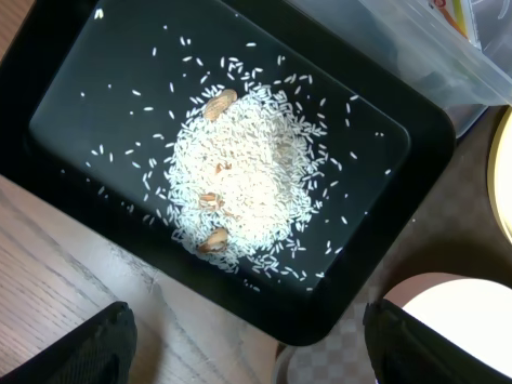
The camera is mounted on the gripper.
Estimate how much forward motion is left before the fingertips draw even with the black tray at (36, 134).
About 178mm
Does the end effector have to travel left to line up with the black tray? Reply YES or NO.
YES
